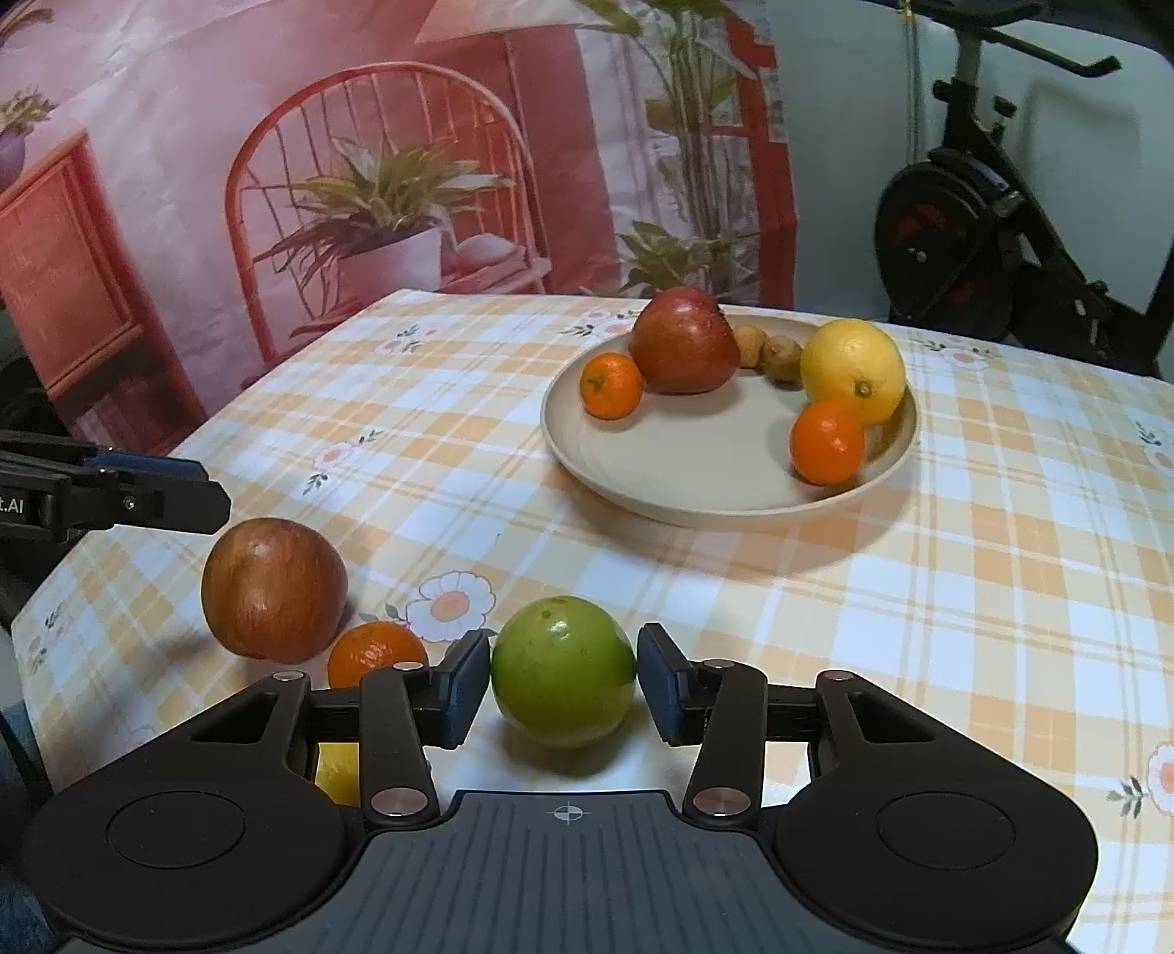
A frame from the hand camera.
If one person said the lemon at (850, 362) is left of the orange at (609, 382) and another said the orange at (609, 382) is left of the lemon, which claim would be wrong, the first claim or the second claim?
The first claim.
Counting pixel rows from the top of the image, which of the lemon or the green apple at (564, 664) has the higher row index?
The green apple.
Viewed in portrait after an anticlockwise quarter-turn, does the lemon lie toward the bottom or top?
Top.
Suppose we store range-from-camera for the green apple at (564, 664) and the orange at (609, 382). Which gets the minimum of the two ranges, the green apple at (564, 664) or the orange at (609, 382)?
The green apple.
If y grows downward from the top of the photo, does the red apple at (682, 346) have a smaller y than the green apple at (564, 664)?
Yes.
